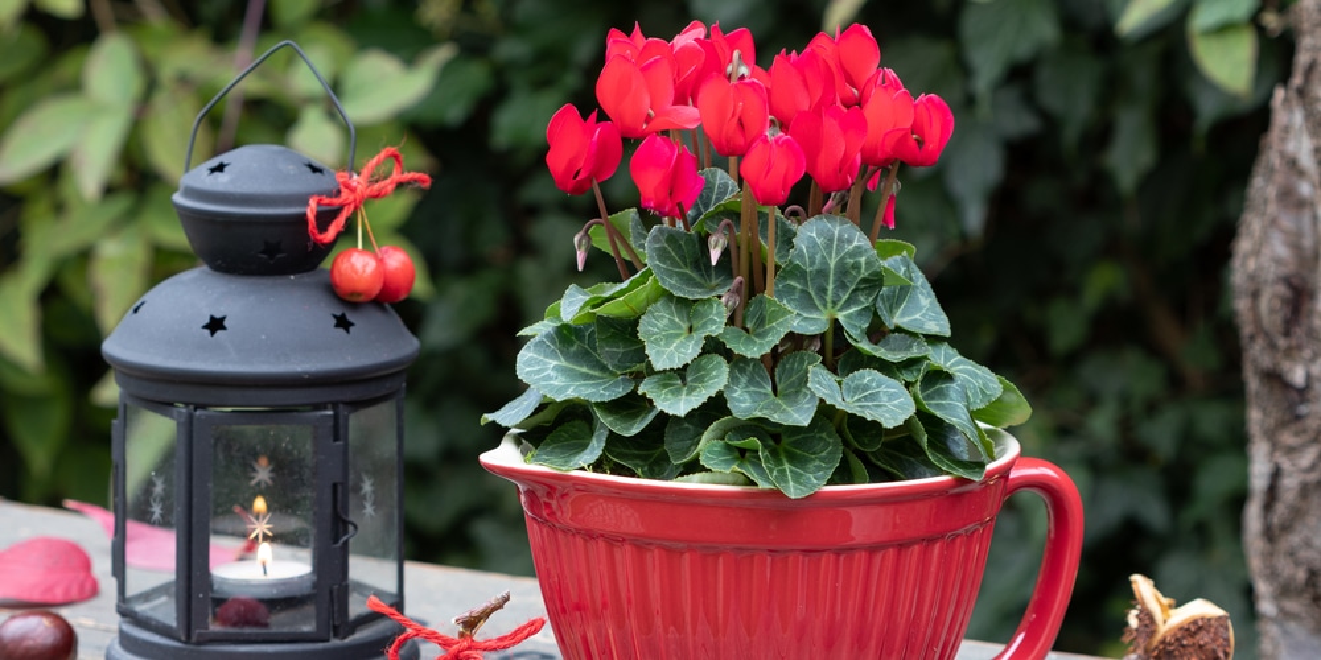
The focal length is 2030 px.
Tell me how far into the scene the lantern roof at pixel (258, 343) sits, measured from the camera. (Unit: millimeters) Tell me briefly. Depth: 718 millimeters.
what depth is the lantern glass panel at pixel (149, 512) at
(Unit: millimeters) Tell me briefly. Looks like 770 millimeters.
What is the distance between the tea light candle at pixel (262, 577) and the lantern roof at pixel (258, 343), measured point to point? (Unit: millimeters) Tell me briefly. I get 101 millimeters.
